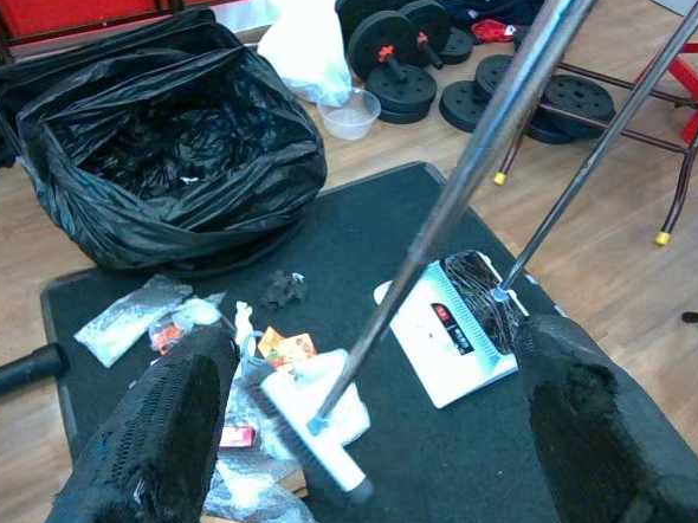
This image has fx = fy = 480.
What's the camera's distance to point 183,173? 39.4 in
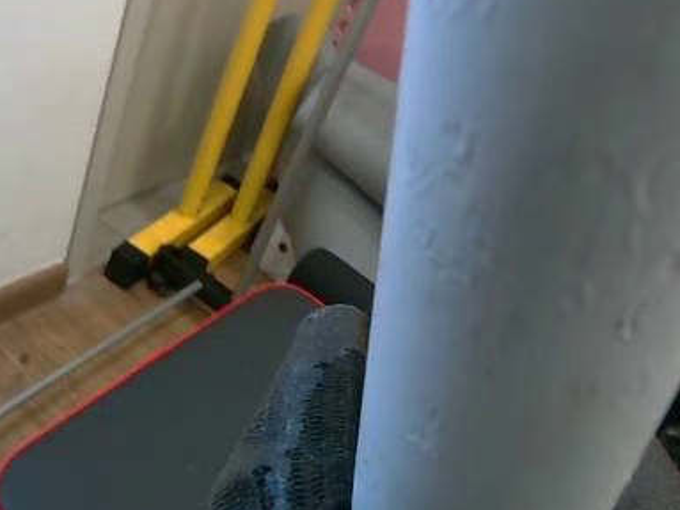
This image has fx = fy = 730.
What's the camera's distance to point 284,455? 2.7 in
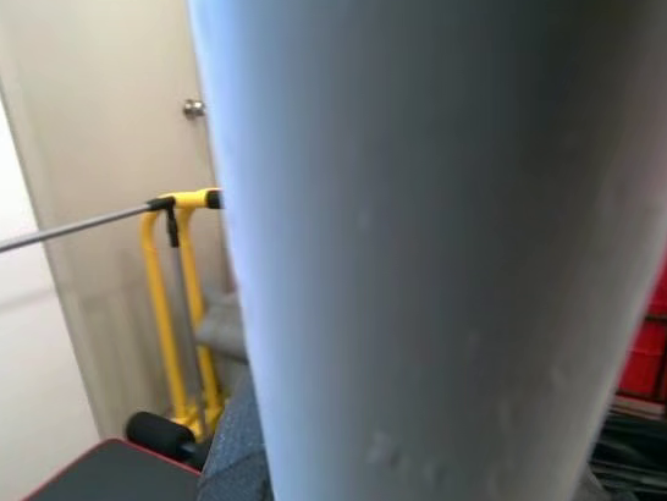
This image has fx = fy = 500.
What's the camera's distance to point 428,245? 1.7 in
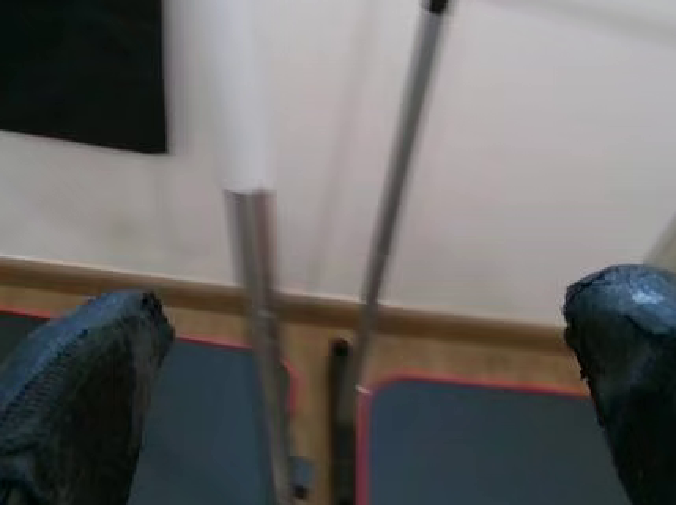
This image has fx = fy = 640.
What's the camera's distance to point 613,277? 3.7 in
